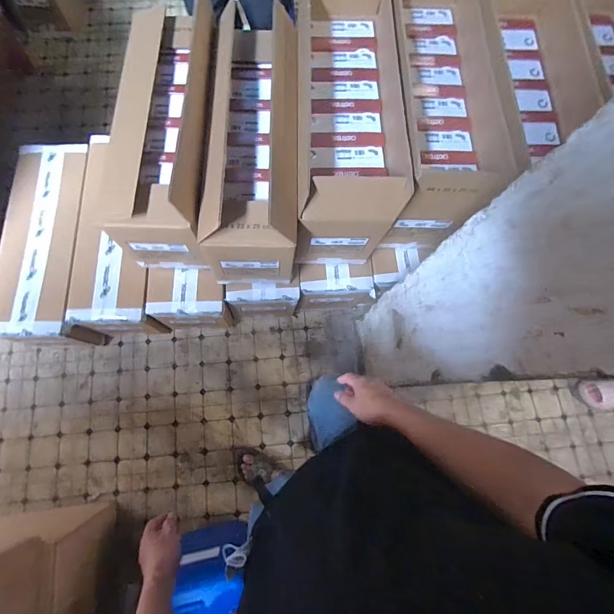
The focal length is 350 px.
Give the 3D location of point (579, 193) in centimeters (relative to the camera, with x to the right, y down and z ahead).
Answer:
(29.3, -12.5, 41.3)

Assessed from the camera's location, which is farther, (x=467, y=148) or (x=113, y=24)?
(x=113, y=24)

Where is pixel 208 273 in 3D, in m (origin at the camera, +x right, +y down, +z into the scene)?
(-0.318, -0.107, 1.076)

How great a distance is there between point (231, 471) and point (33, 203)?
111.8cm

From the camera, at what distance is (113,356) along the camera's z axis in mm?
1265

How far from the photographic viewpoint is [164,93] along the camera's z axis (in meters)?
0.866

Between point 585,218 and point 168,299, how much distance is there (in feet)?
3.213

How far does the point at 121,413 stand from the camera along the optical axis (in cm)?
122.8

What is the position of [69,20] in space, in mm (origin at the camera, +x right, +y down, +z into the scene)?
(-1115, -1335, 1481)

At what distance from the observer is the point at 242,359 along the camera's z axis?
4.369ft

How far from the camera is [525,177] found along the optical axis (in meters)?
0.486

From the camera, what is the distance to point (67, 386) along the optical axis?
48.59 inches

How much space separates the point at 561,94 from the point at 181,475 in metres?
1.634

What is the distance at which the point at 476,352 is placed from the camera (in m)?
0.634

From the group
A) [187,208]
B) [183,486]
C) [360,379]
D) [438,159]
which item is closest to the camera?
[360,379]

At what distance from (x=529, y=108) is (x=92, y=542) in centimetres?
170.3

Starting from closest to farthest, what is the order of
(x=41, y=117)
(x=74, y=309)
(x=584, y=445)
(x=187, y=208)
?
(x=187, y=208) → (x=74, y=309) → (x=584, y=445) → (x=41, y=117)

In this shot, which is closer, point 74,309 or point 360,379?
point 360,379

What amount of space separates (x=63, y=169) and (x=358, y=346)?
1202 mm

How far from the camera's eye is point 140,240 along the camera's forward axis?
0.910m

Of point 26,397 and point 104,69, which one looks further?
point 104,69

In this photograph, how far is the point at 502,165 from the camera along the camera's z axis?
858mm

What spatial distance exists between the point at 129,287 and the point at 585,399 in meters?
1.654
